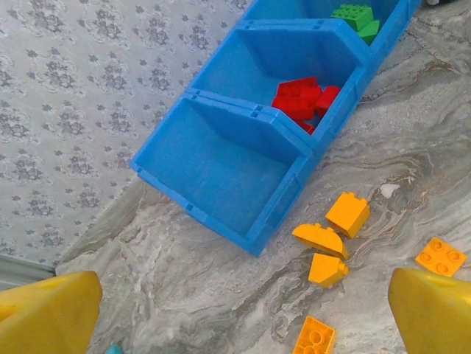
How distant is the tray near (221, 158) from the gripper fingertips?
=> ~17.0 inches
